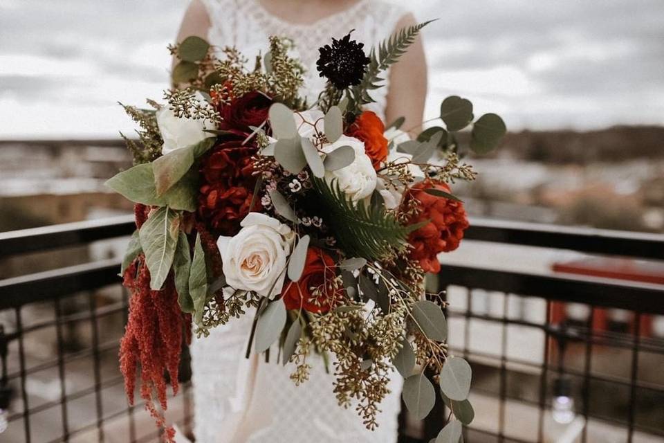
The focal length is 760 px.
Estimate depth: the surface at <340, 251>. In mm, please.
Roughly 857 mm.
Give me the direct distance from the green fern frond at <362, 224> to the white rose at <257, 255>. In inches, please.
That's roughly 4.5 in.
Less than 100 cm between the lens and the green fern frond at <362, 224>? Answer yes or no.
Yes
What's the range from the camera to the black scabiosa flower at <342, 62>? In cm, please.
85.4 cm from the camera.
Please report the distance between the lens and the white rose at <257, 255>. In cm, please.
Looks like 79.3 cm.
